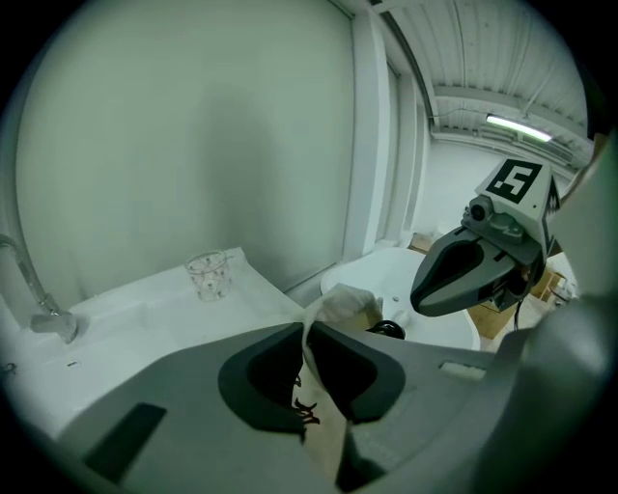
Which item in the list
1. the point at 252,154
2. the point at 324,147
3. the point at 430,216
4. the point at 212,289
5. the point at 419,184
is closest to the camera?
the point at 212,289

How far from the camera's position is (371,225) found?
3.314 ft

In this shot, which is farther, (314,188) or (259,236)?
(314,188)

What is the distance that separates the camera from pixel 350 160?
86.7 cm

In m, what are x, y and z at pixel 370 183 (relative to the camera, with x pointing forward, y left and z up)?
(0.875, -0.406, 0.428)

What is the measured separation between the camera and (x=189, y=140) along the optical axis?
0.995ft

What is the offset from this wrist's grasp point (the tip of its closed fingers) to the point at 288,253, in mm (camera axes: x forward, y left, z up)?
(636, 113, 29)

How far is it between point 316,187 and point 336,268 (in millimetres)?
451

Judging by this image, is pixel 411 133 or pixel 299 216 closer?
pixel 299 216

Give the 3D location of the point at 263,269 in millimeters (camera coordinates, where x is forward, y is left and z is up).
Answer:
(662, 213, -99)

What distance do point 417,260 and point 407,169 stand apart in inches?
44.37

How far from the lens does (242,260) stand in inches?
15.36

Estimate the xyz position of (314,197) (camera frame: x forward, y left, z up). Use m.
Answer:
(0.753, -0.030, 0.274)

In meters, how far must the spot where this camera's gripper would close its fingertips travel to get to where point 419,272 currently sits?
0.120

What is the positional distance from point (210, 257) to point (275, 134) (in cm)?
51.6

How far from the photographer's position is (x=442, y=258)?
12.5 cm

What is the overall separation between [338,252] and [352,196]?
0.435 m

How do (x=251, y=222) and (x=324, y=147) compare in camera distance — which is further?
(x=324, y=147)

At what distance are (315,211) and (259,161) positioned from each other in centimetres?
39.7

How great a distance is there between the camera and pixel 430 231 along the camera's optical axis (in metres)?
3.042

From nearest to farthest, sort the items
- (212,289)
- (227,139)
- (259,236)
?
1. (212,289)
2. (227,139)
3. (259,236)

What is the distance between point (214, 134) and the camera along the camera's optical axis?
347 mm

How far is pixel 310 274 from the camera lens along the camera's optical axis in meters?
0.948

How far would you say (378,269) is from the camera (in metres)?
1.128

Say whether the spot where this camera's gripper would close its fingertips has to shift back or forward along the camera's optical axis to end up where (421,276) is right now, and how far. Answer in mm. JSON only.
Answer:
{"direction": "forward", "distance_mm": 20}

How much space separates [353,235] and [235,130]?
3.128ft

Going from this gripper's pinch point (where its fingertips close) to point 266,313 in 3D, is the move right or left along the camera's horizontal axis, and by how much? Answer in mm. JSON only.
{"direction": "left", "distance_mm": 88}
